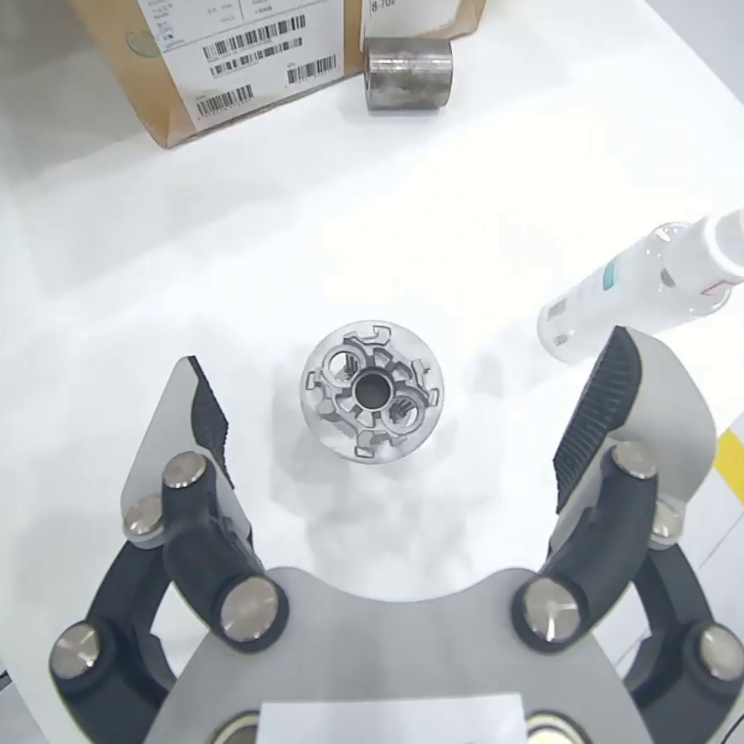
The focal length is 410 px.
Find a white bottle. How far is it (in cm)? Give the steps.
Position in the image: (647, 284)
Opposite edges: (659, 226), (693, 320)
Size in pixels = sqrt((693 - 659)^2 + (320 - 226)^2) = 100 px
Physical size: about 3.8 cm
Depth = focal length * physical size / size in pixels = 410 * 3.8 / 100 = 15.6 cm
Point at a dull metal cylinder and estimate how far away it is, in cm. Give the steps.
Position in the image: (407, 76)
Opposite edges: (364, 75), (453, 75)
Size in pixels = 453 - 364 = 89 px
Physical size: about 5.4 cm
Depth = focal length * physical size / size in pixels = 410 * 5.4 / 89 = 24.9 cm
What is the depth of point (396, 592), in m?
0.197
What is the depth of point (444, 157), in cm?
25.6
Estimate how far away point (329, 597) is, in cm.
6.1
